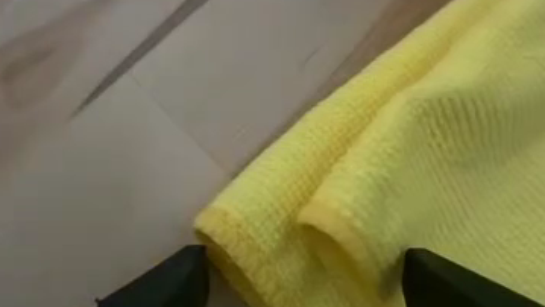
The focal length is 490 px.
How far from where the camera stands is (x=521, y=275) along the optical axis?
0.383ft

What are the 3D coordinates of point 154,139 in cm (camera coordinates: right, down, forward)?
(-2.2, -0.3, 9.0)

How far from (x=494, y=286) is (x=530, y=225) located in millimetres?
44

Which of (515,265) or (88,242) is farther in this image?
(515,265)

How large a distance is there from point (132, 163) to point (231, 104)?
0.072 feet

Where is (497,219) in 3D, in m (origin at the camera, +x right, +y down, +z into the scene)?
(0.053, 0.016, 0.117)

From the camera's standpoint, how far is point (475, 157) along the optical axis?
0.11 metres

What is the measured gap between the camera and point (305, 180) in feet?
0.32

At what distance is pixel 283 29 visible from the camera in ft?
0.33

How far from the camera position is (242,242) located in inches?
3.56

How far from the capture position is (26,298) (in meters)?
0.08

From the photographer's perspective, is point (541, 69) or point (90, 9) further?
point (541, 69)

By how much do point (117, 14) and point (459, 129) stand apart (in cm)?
7.5

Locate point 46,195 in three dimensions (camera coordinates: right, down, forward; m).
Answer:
(-0.039, 0.007, 0.083)

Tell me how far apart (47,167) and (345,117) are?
2.29 inches

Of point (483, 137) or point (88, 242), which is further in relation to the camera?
point (483, 137)

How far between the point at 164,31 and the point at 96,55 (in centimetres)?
1.3

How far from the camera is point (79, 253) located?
0.08 meters

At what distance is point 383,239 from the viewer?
3.93 inches

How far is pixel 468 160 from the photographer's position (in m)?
0.11
